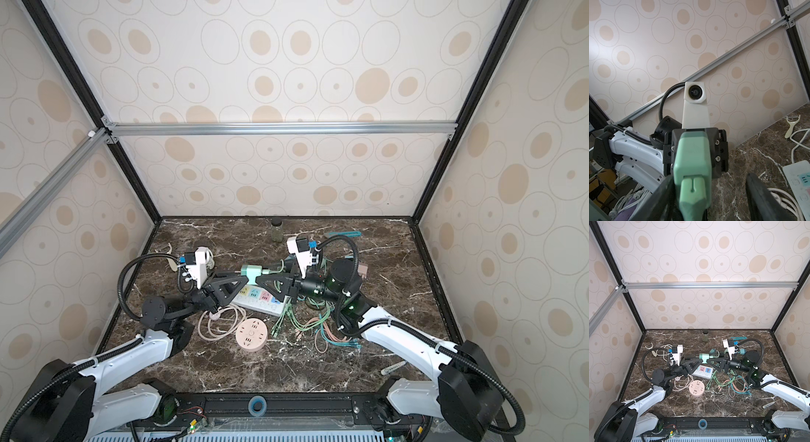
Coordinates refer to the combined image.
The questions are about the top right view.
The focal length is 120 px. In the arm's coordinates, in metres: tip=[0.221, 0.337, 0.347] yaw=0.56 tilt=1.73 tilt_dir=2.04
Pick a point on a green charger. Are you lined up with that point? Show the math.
Green charger: at (691, 153)
Spot straight below the gripper: (710, 180)
Gap right in the image ≈ -0.002 m
Gap up in the image ≈ 0.001 m
Image right, in the arm's axes = (cos(yaw), sin(yaw)) = (cos(0.56), sin(0.56)) = (0.847, 0.531)
Image up, in the arm's axes = (-sin(yaw), cos(yaw)) = (-0.531, 0.847)
Move = gap right × image right + gap up × image up = -0.002 × (0.847, 0.531) + 0.001 × (-0.531, 0.847) = (-0.002, 0.000) m
Goal = tip + move = (0.221, 0.337) + (-0.002, 0.000) = (0.219, 0.337) m
Distance to move = √((-0.002)² + 0.000²) = 0.002 m
Lined up (within 0.02 m)? 0.002 < 0.02, so yes
